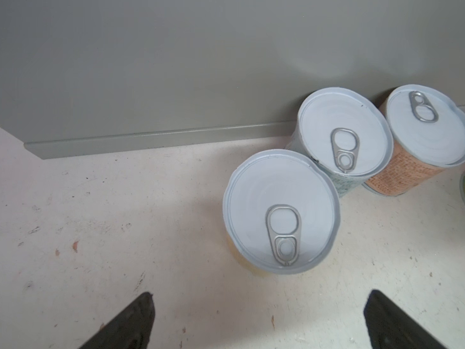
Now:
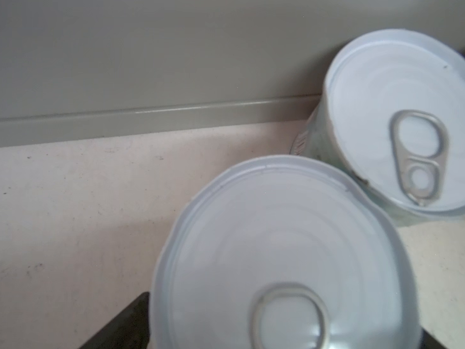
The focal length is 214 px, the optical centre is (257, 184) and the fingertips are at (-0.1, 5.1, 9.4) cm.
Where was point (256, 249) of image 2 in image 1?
[267, 190]
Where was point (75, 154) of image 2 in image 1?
[145, 158]
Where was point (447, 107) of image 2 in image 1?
[361, 126]
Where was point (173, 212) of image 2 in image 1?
[209, 192]
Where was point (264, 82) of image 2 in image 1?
[264, 114]
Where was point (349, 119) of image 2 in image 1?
[310, 133]
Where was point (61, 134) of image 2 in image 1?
[137, 145]
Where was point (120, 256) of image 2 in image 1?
[178, 219]
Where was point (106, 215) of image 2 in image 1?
[167, 194]
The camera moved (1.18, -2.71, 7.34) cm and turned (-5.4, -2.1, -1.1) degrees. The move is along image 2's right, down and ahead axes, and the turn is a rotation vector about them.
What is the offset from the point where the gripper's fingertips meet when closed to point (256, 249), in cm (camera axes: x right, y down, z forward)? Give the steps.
Same point in image 1: (267, 190)
Lens distortion: small
Corrected for the turn = (267, 190) rotated by (5.4, 2.1, 1.1) degrees = (275, 170)
Disparity in y = 170 - 249 = -79 px
Pixels from centre = 170 - 184 = -14 px
Depth = (focal length * move down - pixels from centre * move ahead) / disparity = (214 * (-2.71) - (-14) * 7.34) / (-79) = (-579.94 - (-102.76)) / (-79) = -477.18 / (-79) = 6.0 cm
Right of the camera = (x - centre x) * depth / focal length = (256 - 257) * 6.0 / 214 = 0.0 cm
Down from the camera = (y - centre y) * depth / focal length = (249 - 184) * 6.0 / 214 = 1.8 cm
Offset = (right, down, depth) - fingertips = (0.0, 1.8, 6.0) - (-0.1, 5.1, 9.4) = (0.1, -3.3, -3.4) cm
Between the fingers? no
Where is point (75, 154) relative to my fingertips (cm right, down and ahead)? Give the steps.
Same point in image 1: (145, 158)
Lens distortion: small
Corrected for the turn = (145, 158) rotated by (5.4, 2.1, 1.1) degrees = (154, 136)
Disparity in x = 154 - 75 = 79 px
Pixels from centre = 154 - 257 = -103 px
Depth = (focal length * move right - pixels from centre * move ahead) / disparity = (214 * 1.18 - (-103) * 7.34) / 79 = (252.52 - (-756.02)) / 79 = 1008.54 / 79 = 12.8 cm
Right of the camera ~ -10.9 cm
Down from the camera ~ -1.6 cm
Offset = (right, down, depth) - fingertips = (-10.9, -1.6, 12.8) - (-0.1, 5.1, 9.4) = (-10.8, -6.7, 3.4) cm
Between the fingers? no
